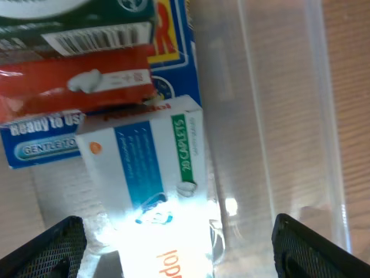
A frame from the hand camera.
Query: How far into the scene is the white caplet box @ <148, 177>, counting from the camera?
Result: 10.2cm
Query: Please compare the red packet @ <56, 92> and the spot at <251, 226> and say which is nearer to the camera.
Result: the red packet @ <56, 92>
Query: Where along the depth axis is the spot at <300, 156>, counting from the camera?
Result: 18.5cm
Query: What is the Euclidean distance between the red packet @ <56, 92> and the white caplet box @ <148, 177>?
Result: 4.8cm
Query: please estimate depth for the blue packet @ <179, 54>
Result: 13.1cm
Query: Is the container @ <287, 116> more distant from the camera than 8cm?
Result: yes
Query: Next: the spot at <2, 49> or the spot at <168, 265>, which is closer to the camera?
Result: the spot at <2, 49>
